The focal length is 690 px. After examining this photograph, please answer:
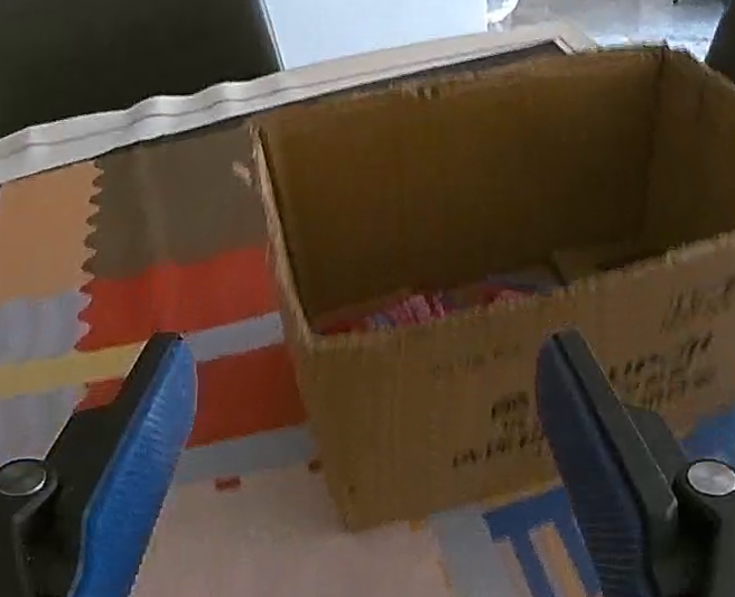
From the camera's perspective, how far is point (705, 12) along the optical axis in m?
2.255

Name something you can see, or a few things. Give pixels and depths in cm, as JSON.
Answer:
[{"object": "table", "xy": [19, 323], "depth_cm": 44.7}, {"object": "open cardboard box", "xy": [424, 416], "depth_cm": 25.8}]

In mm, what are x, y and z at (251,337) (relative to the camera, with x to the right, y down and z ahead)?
(-72, 25, 425)

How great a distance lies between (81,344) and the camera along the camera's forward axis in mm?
431

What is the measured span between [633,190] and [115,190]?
0.404 m

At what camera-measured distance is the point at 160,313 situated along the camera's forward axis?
444mm

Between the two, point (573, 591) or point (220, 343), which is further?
point (220, 343)

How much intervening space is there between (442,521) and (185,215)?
0.308 metres

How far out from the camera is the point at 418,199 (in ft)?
1.208

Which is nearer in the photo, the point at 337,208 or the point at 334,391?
the point at 334,391

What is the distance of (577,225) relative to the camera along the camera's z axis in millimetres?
412

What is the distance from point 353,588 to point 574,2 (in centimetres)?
254.4

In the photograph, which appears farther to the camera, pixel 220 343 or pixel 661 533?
pixel 220 343

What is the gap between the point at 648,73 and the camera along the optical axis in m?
0.340

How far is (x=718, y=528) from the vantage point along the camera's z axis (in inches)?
2.76

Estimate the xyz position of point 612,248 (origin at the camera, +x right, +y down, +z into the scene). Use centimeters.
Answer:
(15.9, -2.9, 42.7)

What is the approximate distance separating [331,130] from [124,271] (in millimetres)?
228

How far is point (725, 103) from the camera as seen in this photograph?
0.304m
